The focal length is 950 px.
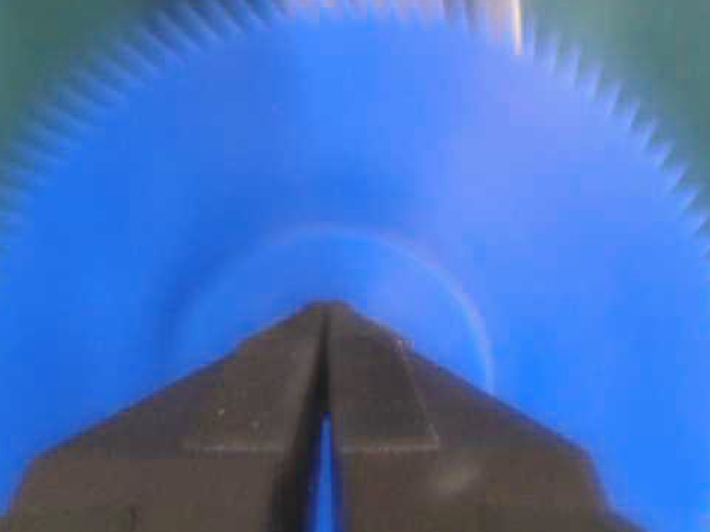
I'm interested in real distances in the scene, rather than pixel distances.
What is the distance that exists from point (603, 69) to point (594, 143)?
6.0cm

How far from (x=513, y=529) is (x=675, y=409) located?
113 mm

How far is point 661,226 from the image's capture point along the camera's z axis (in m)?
0.177

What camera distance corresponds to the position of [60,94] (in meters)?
0.239

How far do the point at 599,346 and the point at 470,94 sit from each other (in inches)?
2.11

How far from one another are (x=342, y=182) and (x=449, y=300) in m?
0.031

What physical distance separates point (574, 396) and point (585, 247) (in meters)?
0.029

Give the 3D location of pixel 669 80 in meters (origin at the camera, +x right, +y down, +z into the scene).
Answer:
(0.076, -0.044, 0.228)

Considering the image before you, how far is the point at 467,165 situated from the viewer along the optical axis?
17.6 cm

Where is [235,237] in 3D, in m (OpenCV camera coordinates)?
(-0.023, -0.006, 0.181)

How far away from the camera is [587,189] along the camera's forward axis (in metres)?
0.176

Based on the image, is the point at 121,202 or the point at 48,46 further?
the point at 48,46

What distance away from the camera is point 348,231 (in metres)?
0.182

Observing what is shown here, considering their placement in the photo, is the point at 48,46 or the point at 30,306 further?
the point at 48,46

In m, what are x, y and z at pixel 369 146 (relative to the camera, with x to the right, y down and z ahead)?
(0.003, -0.022, 0.176)

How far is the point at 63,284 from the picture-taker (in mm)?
171

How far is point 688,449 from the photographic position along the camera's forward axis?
179 millimetres

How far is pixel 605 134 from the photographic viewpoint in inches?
6.91

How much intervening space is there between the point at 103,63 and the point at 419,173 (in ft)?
0.331

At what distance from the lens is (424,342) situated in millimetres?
183
